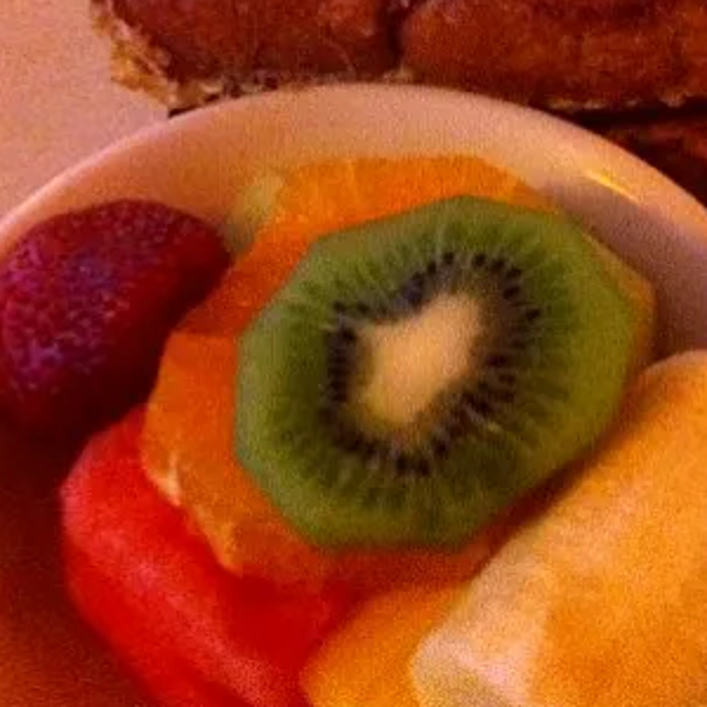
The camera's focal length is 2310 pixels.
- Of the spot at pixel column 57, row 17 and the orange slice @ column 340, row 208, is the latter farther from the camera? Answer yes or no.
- no
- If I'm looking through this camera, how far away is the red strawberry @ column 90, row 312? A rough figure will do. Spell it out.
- twenty-six centimetres
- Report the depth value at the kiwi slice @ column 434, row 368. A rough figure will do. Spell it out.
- twenty-five centimetres
